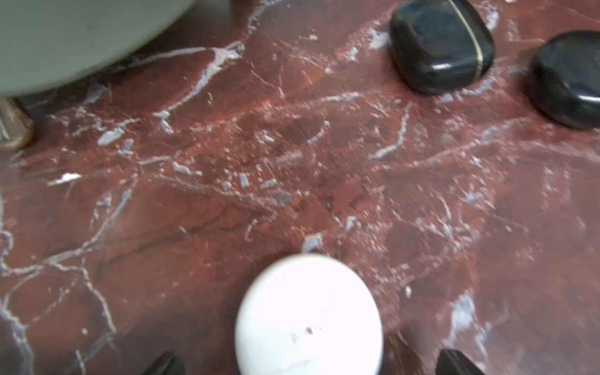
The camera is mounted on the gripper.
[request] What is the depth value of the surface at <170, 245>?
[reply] Measured from the camera, the surface at <170, 245> is 5.1 inches away.
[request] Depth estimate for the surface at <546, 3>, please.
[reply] The surface at <546, 3> appears at a camera distance of 7.0 inches.
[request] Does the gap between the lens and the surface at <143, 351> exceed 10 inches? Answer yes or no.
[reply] No.
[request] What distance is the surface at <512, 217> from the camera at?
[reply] Looking through the camera, the surface at <512, 217> is about 5.0 inches away.
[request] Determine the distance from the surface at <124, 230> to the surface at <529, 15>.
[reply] The actual distance between the surface at <124, 230> and the surface at <529, 15> is close to 9.7 inches.
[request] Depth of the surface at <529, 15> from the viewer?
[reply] The estimated depth of the surface at <529, 15> from the camera is 6.9 inches.
